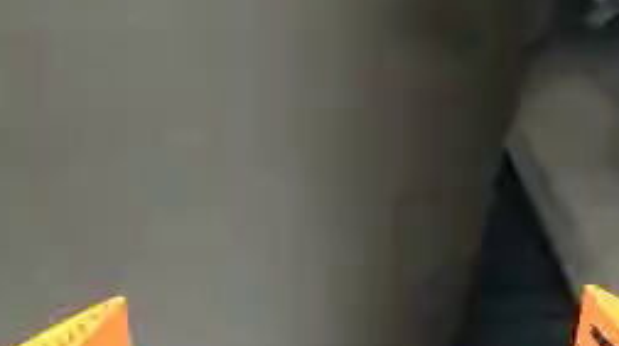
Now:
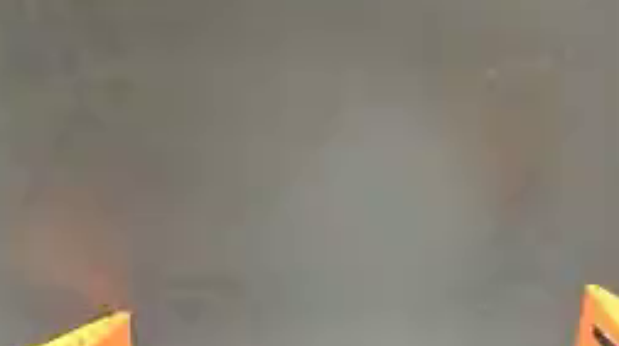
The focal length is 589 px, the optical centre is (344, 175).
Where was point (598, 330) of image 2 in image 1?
on the gripper
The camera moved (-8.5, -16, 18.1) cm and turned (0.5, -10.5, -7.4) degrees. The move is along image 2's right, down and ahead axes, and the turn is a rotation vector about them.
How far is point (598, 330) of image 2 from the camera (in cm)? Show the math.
Match in image 1: it moves with the camera, so can't triangulate
Depth ≈ 16.9 cm
